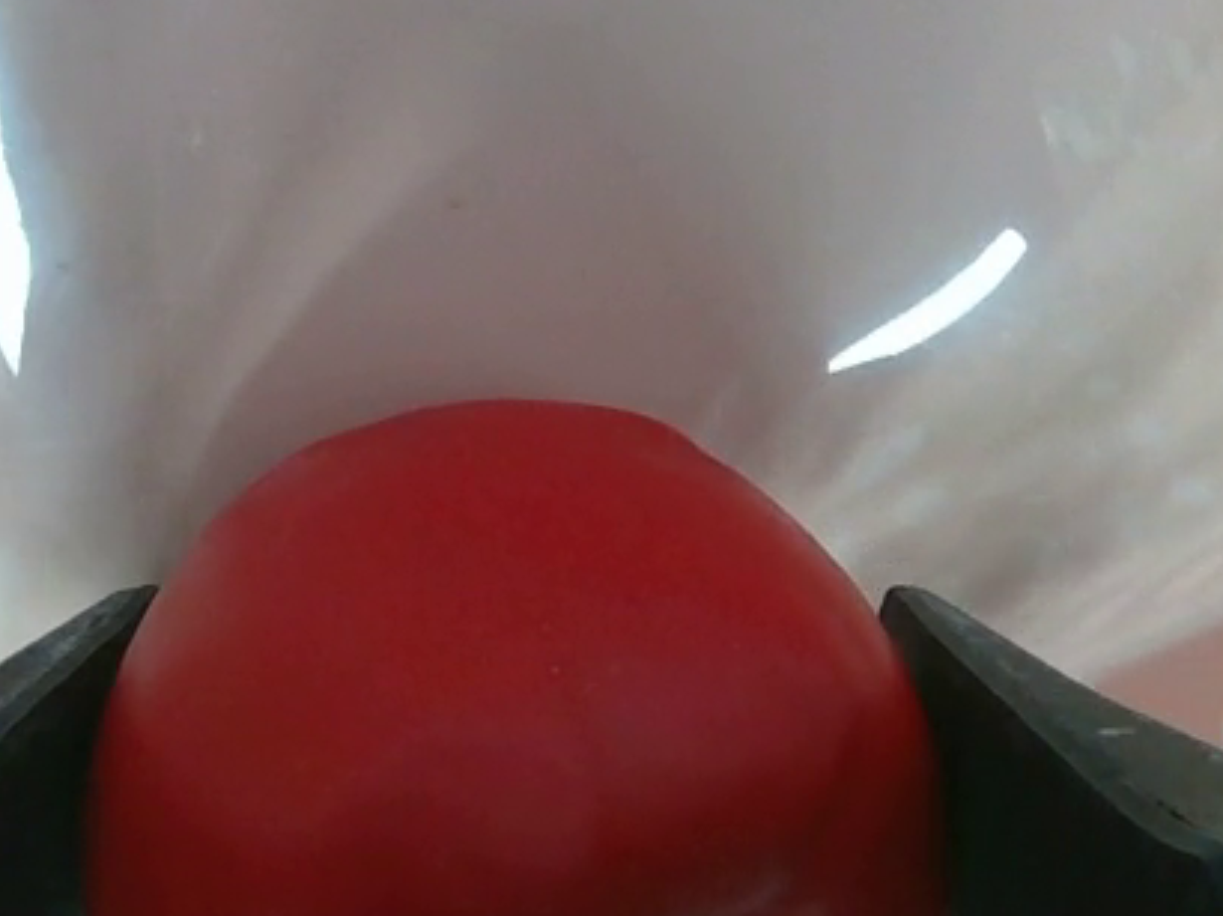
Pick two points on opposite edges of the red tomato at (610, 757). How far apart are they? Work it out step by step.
Real size ≈ 7.4 cm
Endpoints: (91, 839), (916, 709)
Apparent size = √((916 - 91)² + (839 - 709)²) = 835 px
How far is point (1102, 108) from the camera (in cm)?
13.7
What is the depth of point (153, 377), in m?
0.14
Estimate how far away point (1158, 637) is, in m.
0.19
